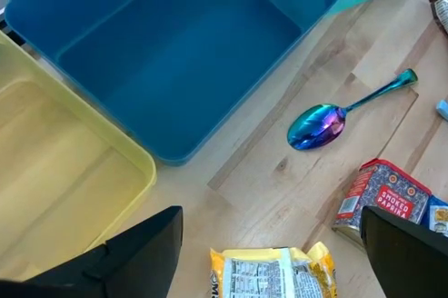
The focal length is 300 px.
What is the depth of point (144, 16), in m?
0.321
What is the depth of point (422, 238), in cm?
7.8
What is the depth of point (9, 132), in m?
0.266
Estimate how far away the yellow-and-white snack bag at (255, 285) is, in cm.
27.1
